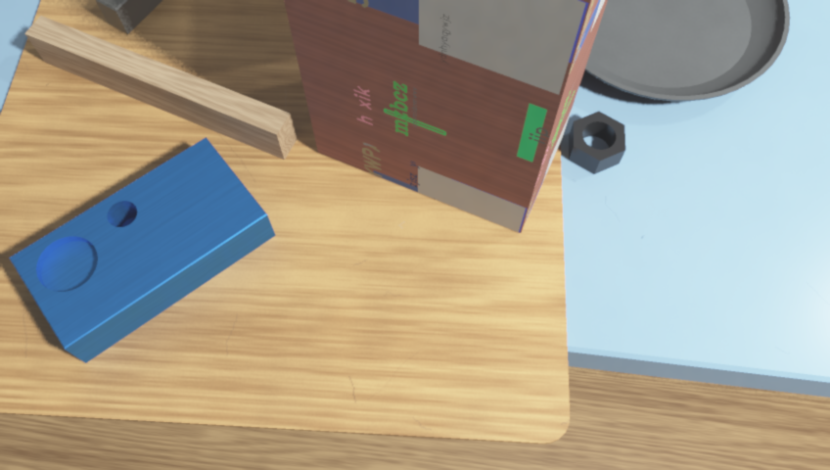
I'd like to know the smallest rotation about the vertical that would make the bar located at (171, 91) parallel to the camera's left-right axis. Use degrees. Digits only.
25

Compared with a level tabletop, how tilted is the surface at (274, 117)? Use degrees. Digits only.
0

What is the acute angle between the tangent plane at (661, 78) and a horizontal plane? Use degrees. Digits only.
0

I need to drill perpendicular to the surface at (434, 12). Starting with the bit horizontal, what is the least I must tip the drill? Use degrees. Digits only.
0

